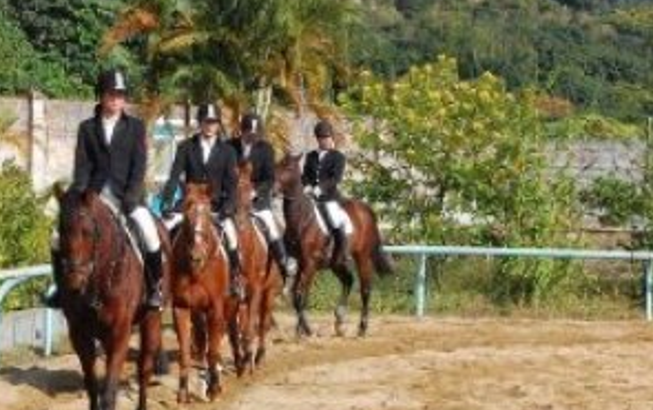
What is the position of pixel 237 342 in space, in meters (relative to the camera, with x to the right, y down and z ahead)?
(-0.88, 1.36, 20.24)

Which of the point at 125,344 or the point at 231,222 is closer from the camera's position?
the point at 125,344

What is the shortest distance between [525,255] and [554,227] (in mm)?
1009

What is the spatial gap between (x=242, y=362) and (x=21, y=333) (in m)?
3.38

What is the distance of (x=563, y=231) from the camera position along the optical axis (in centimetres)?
3246

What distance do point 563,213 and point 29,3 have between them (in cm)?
3230

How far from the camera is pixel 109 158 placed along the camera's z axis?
15462 millimetres

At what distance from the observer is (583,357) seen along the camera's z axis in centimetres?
2336

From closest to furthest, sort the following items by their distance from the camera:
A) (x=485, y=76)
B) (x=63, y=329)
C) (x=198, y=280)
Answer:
(x=198, y=280) < (x=63, y=329) < (x=485, y=76)

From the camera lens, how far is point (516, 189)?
3230 cm

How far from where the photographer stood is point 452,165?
32.6m

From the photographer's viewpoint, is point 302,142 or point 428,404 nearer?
point 428,404

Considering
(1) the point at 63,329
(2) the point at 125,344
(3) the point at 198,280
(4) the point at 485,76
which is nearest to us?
(2) the point at 125,344

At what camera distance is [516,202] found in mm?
32245

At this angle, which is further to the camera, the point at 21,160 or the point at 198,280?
the point at 21,160

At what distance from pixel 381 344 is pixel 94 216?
10.5 m

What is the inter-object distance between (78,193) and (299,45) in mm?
20148

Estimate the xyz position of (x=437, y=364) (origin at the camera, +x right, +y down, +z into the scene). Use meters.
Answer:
(1.18, 1.71, 21.93)

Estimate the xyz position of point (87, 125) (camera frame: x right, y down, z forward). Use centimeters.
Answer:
(-183, -61, 1560)

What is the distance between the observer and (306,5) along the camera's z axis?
34.6 meters

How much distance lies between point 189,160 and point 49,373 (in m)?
2.68

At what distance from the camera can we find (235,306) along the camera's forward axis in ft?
63.2

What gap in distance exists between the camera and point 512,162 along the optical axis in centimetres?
3254
